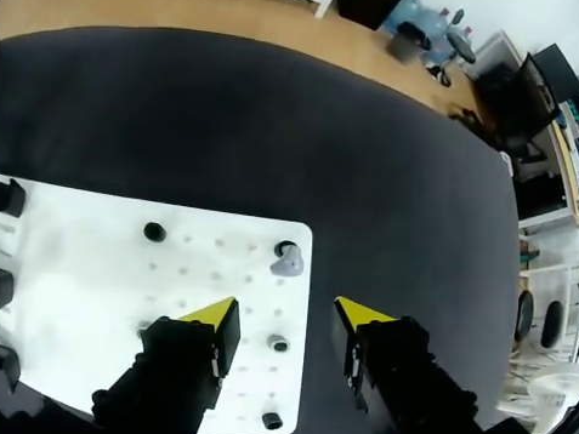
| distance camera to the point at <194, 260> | 15 centimetres |
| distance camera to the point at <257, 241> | 16 centimetres |
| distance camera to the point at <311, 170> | 19 centimetres |
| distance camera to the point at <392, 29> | 149 centimetres |
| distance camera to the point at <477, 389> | 21 centimetres |
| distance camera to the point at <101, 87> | 15 centimetres |
